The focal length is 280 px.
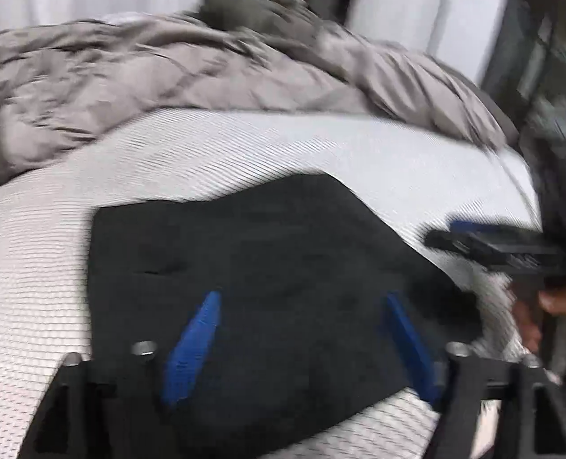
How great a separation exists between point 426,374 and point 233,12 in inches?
37.37

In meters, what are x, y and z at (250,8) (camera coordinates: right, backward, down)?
(-0.120, -0.675, -0.702)

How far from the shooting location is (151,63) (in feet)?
1.830

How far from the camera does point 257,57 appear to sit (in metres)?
0.624

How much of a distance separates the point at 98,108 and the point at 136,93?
0.100m

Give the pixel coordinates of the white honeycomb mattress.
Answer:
[23, 252]

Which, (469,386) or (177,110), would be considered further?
(177,110)

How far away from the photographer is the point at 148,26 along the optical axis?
540mm

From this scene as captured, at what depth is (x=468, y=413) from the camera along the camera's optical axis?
0.043 meters

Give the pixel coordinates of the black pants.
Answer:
(273,279)

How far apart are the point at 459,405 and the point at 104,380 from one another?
93 millimetres

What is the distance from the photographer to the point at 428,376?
0.062 meters

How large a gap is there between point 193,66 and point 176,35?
0.126 metres

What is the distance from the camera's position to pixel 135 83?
0.533 meters

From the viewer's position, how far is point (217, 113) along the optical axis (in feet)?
1.999

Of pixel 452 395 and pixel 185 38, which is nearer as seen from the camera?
pixel 452 395

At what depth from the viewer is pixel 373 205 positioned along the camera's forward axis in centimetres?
40.3

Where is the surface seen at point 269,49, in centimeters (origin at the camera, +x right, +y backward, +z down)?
(-4.5, -63.4, -48.1)
